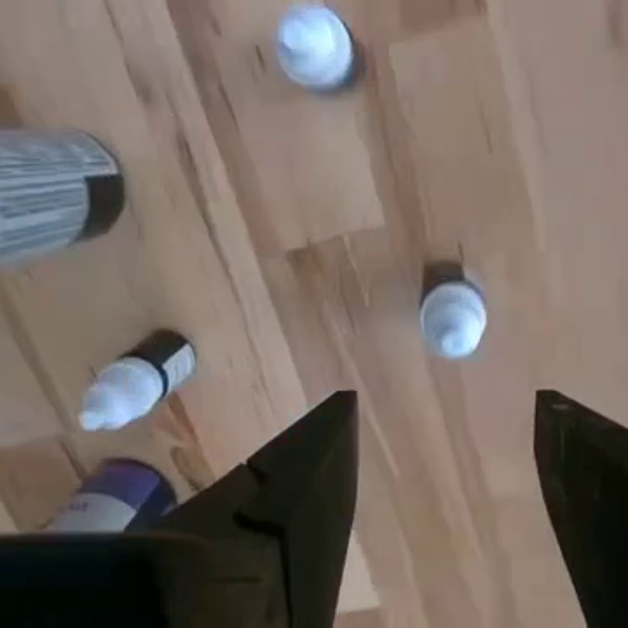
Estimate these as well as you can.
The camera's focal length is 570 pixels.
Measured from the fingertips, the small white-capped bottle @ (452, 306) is 4cm away.
